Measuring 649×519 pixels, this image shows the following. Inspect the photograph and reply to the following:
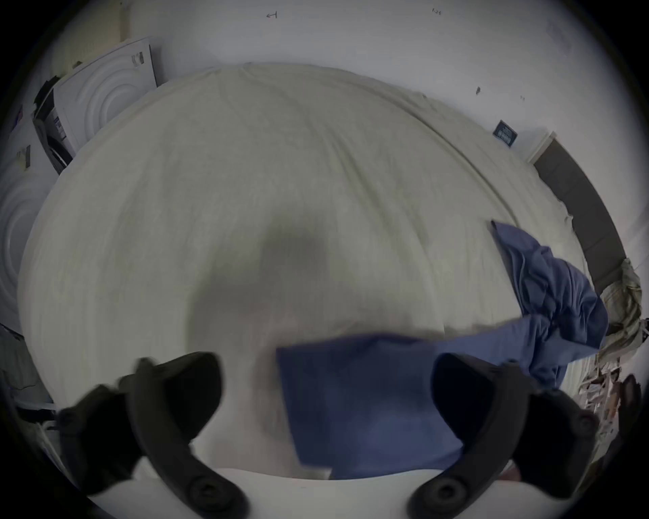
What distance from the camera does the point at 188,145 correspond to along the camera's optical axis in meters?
0.169

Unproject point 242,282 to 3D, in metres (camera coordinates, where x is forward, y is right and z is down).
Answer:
(0.119, -0.054, 0.015)

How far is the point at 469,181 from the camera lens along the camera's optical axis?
0.227 m

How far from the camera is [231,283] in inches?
4.60

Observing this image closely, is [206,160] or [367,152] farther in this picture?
[367,152]

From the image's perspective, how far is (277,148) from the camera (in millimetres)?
179

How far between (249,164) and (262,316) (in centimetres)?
14.2

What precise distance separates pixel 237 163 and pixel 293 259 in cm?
11.9

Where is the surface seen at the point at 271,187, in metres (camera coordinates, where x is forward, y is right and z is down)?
(0.155, -0.046, -0.063)

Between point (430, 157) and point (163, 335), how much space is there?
357 millimetres

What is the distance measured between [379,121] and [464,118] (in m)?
0.685

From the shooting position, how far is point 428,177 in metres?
0.202

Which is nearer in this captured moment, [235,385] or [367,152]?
[235,385]

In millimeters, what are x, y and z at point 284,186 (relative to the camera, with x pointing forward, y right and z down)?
(158, -35, -65)

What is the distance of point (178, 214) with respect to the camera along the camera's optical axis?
13.1 cm

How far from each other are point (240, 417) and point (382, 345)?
102 mm

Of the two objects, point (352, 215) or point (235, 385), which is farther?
point (352, 215)

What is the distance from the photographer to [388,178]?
0.185 metres

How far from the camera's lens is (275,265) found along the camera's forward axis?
127 millimetres

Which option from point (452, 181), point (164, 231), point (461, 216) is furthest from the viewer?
point (452, 181)

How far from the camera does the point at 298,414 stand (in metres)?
0.090

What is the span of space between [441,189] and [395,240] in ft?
0.387

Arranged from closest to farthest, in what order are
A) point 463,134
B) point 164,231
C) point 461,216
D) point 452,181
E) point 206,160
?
point 164,231 < point 206,160 < point 461,216 < point 452,181 < point 463,134
